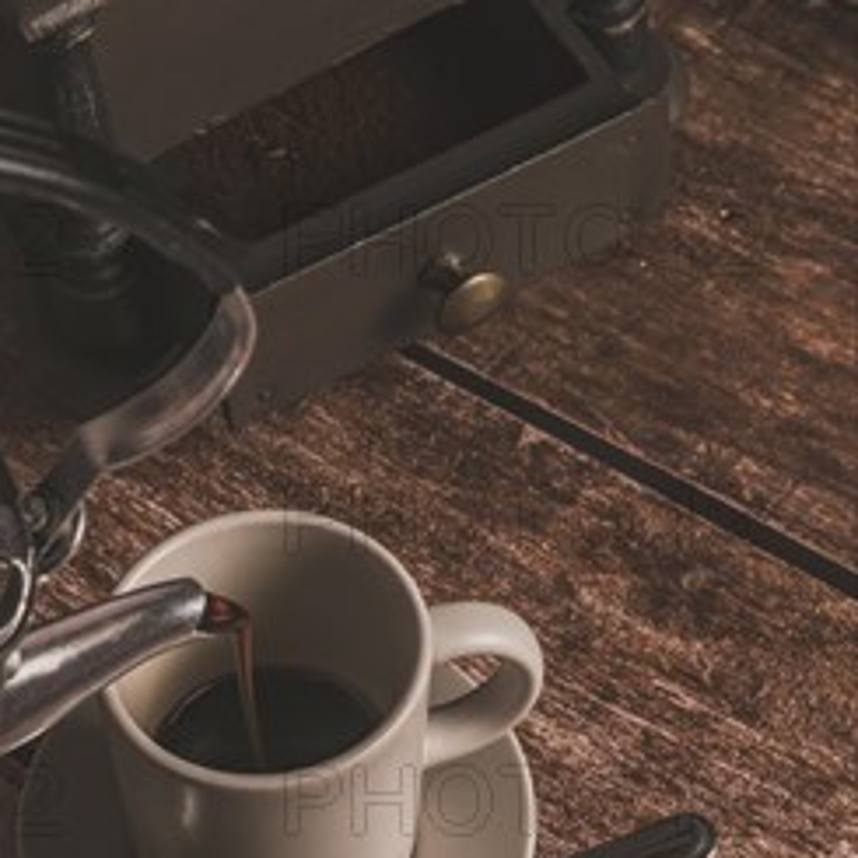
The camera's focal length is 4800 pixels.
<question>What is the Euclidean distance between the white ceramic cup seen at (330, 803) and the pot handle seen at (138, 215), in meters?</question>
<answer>0.189</answer>
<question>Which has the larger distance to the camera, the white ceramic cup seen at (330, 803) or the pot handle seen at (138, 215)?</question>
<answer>white ceramic cup</answer>
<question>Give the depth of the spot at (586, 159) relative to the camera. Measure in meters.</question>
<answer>1.190</answer>
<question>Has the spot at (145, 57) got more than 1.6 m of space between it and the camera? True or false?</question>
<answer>false</answer>
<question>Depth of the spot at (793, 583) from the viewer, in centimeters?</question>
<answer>115.5</answer>
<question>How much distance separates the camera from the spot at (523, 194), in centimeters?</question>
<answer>118.9</answer>
